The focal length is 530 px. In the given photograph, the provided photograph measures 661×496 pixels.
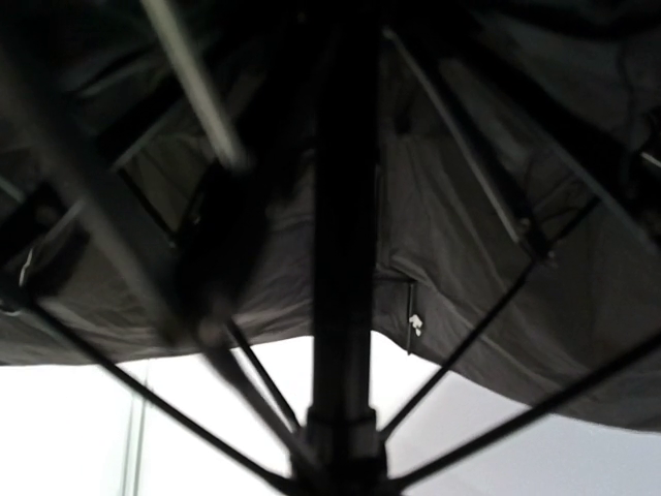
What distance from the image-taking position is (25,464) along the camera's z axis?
688 millimetres

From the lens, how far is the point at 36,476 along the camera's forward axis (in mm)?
698

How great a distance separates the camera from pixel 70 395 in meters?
0.76

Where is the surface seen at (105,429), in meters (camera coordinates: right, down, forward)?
(-0.361, 0.298, 0.804)

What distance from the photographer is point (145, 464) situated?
796mm

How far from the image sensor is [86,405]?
77.9cm

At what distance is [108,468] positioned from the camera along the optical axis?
0.80 metres

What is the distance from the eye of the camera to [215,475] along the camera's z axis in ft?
2.38

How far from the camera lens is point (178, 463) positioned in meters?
0.76

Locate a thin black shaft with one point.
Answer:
[344, 227]
